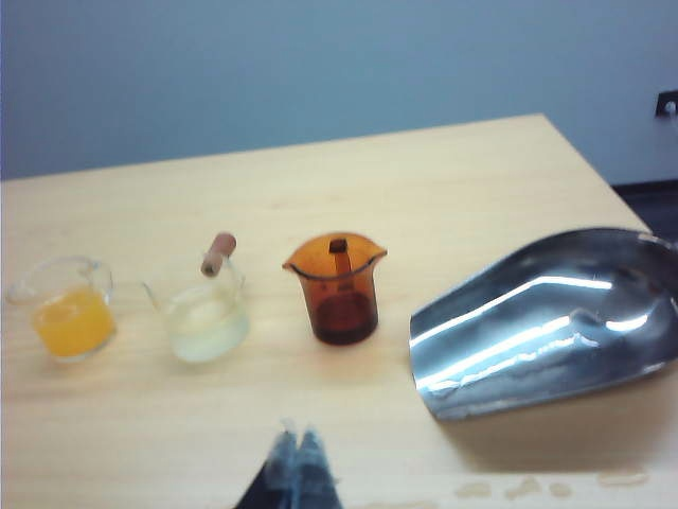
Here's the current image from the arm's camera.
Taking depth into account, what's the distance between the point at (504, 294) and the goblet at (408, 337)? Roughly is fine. not in the image
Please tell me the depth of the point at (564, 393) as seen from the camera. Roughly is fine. about 27 centimeters
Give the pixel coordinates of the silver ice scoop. (550, 325)
